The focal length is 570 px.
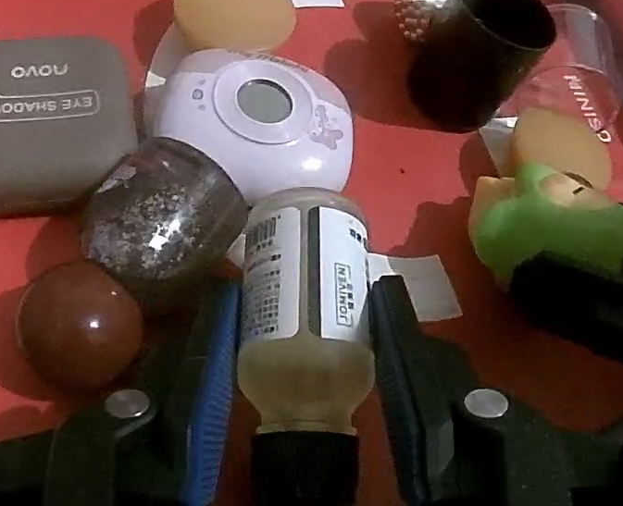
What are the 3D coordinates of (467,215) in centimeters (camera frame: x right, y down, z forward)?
(4.8, -1.0, 17.1)

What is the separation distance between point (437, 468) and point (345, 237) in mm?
58

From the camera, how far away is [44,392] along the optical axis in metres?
0.11

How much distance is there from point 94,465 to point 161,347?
0.03m

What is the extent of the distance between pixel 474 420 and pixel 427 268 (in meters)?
0.08

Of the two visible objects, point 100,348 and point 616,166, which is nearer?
point 100,348

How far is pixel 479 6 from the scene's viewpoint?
0.17 m

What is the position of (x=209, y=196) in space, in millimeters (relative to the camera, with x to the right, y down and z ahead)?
(-21, -11, 117)

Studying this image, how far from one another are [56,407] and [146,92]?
8.8 cm

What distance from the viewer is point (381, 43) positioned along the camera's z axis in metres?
0.20

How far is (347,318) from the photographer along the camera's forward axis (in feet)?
0.37

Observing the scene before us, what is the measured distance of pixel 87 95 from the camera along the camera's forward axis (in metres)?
0.13

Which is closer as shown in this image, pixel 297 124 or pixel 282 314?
pixel 282 314

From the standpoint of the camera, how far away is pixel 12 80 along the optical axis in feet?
0.41

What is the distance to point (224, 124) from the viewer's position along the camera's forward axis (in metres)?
0.13

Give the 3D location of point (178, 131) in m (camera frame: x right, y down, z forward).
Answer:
(-0.031, -0.028, 0.128)

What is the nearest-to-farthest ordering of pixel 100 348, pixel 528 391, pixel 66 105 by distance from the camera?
pixel 100 348
pixel 66 105
pixel 528 391

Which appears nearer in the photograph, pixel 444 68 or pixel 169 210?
pixel 169 210

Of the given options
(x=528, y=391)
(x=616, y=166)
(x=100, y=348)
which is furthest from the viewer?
(x=616, y=166)

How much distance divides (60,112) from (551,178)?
0.12 meters

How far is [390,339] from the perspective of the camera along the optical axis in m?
0.10

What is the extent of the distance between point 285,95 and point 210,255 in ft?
0.15

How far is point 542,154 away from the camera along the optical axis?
0.17 m
